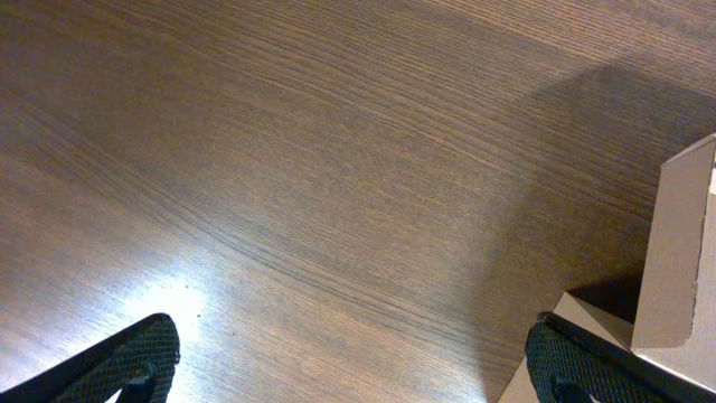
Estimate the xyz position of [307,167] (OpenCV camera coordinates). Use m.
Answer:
(-0.048, -0.032, 0.333)

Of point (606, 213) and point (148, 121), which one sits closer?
point (606, 213)

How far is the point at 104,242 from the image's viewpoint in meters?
0.382

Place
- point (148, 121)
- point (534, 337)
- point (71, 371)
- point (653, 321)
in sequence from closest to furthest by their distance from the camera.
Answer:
1. point (71, 371)
2. point (534, 337)
3. point (653, 321)
4. point (148, 121)

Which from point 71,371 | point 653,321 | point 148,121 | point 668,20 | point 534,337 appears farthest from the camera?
point 148,121

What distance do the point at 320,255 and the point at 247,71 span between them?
0.183 m

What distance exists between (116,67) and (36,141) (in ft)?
0.416

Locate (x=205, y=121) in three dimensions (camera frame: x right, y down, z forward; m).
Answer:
(-0.147, -0.077, 0.345)

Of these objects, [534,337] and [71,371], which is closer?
[71,371]

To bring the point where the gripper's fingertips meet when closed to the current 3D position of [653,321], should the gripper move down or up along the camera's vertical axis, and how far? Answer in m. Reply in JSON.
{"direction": "down", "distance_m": 0.033}

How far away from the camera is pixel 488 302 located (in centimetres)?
31.9

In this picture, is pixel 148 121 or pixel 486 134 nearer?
pixel 486 134

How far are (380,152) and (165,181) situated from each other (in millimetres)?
218

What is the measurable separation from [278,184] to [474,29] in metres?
0.215

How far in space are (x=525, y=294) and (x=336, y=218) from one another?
0.585 ft

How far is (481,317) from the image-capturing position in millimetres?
321

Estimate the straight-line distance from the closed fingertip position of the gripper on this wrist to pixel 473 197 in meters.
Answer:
0.240

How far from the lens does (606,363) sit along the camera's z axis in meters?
0.067

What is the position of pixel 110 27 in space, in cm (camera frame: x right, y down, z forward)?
(-24.4, -17.1, 35.1)

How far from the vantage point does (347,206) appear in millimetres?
331

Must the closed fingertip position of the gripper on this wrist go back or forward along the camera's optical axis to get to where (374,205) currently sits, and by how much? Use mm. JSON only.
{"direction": "forward", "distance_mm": 231}

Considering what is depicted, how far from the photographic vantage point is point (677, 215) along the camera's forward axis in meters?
0.214

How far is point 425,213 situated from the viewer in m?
0.319

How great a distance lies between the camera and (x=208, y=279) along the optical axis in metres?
0.365

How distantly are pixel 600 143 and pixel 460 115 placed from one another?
0.112m

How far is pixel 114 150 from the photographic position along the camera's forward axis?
366mm

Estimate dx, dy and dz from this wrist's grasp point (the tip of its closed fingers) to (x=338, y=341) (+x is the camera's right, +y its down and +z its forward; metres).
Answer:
(-0.019, 0.100, 0.253)
